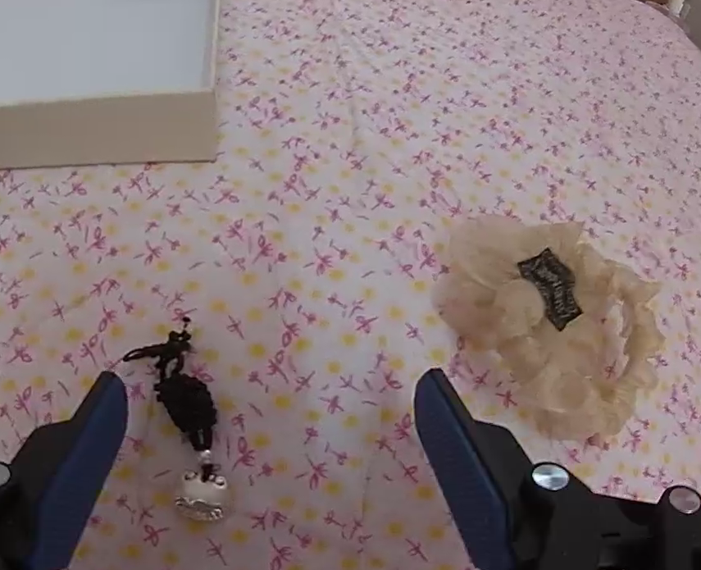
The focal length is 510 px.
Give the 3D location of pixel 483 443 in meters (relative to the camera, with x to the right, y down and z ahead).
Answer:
(0.026, 0.030, 0.092)

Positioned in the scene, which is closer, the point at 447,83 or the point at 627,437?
the point at 627,437

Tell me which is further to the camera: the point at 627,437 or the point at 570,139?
the point at 570,139

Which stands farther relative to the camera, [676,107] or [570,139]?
[676,107]

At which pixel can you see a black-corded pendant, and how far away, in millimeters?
[188, 424], 126 millimeters

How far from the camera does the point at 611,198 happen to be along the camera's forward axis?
0.686ft

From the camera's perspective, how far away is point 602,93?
25.7cm

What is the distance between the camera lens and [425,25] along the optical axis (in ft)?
0.844

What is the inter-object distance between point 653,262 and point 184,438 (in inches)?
7.78

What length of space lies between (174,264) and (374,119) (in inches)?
4.11

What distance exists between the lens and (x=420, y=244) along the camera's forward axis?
0.577ft

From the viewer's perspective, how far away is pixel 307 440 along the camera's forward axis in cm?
13.5

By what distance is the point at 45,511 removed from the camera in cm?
6.4

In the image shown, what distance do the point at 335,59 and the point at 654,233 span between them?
17.2cm

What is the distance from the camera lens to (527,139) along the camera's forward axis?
21.8cm

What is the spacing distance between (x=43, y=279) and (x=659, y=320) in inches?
9.07

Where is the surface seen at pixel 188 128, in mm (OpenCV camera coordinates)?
(-55, -54, 161)

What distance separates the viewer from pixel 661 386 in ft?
0.539
